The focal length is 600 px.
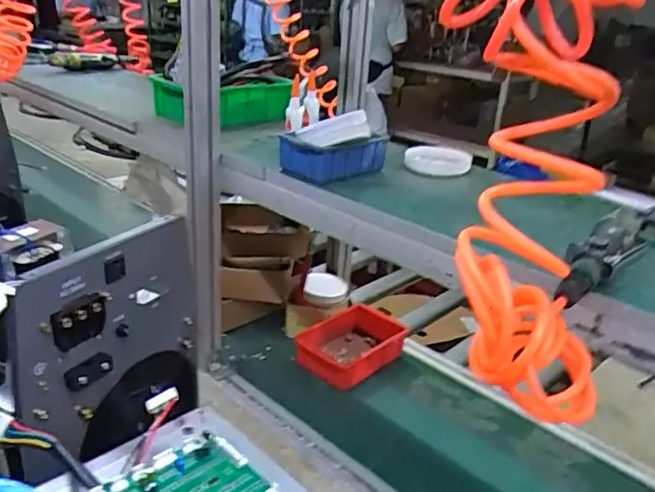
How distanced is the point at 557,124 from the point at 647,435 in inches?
27.90

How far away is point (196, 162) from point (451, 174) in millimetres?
454

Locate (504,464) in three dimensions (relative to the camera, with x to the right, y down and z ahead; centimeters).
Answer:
(27.6, 34.0, 93.4)

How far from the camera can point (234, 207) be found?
124.0 centimetres

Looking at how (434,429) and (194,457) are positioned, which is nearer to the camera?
(194,457)

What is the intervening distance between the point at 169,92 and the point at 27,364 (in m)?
0.661

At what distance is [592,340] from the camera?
588 millimetres

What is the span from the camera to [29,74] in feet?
4.612

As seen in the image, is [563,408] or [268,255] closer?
[563,408]

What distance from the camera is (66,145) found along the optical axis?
2035 millimetres

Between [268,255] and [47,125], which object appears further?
[47,125]

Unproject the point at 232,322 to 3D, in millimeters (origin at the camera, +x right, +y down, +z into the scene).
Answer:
(-186, 151, 1172)

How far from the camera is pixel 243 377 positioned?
41.40 inches

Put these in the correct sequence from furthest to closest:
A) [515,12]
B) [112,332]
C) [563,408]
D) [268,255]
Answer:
[268,255] > [112,332] > [563,408] > [515,12]

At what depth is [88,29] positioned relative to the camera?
5.485 ft

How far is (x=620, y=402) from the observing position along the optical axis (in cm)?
108.0

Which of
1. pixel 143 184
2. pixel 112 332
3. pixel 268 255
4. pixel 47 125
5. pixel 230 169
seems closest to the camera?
pixel 112 332

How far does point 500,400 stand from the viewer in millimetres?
1015

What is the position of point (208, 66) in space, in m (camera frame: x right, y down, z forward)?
(-0.178, -0.268, 0.895)

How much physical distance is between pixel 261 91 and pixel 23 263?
530 millimetres

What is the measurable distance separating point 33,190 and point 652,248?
1479mm

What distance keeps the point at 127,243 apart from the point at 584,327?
1.563 ft

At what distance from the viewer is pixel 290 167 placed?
84.3 centimetres
